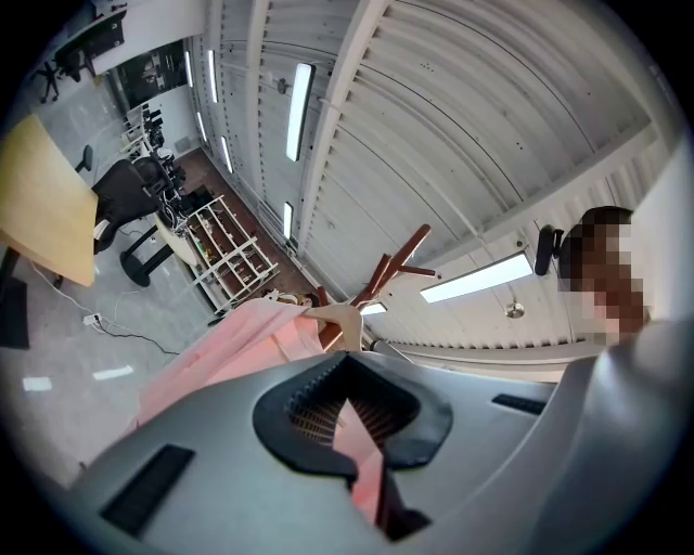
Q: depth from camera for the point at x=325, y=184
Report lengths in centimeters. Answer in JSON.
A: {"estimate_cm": 231.0}
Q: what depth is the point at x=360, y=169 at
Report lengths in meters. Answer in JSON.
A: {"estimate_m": 1.747}
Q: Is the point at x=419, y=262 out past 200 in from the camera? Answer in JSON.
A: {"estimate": false}
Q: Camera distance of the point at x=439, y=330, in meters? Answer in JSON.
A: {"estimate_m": 2.686}
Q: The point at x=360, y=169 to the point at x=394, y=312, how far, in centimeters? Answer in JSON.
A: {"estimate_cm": 279.8}
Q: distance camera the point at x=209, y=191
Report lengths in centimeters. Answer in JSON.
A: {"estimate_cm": 379.1}
